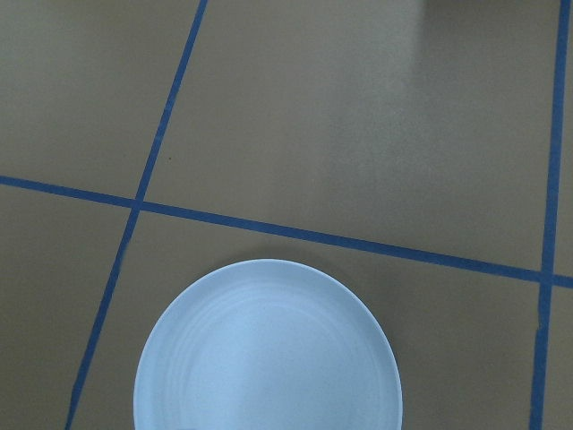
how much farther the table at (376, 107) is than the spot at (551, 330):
7.6 centimetres
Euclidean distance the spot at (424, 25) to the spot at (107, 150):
37.7 centimetres
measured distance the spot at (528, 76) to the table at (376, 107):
15.5 centimetres
